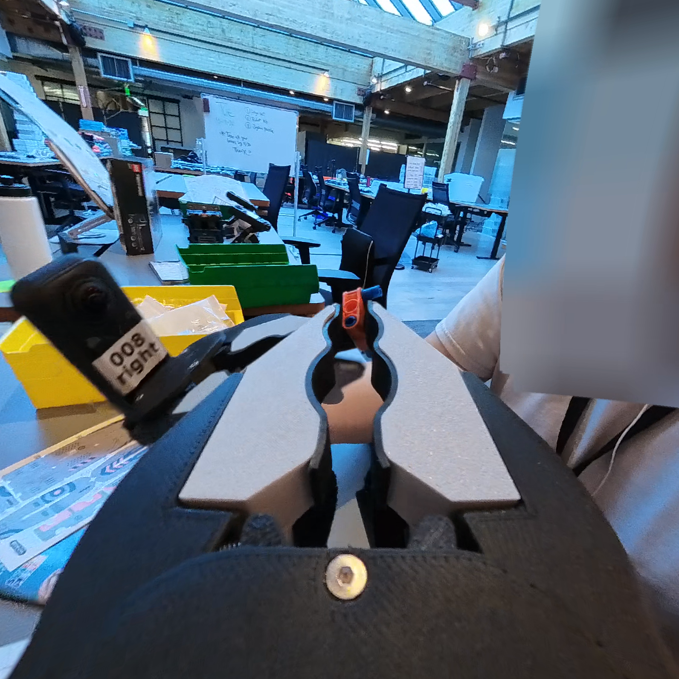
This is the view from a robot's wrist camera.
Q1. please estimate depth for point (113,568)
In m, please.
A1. Around 0.057m.

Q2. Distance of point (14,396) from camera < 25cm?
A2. Nope

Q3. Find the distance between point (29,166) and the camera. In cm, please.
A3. Point (29,166) sits about 333.0cm away.

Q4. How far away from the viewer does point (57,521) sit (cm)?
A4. 34.0cm.

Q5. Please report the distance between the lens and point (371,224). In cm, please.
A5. About 161.2cm.

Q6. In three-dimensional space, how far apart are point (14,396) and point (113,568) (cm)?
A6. I'd say 60.1cm.

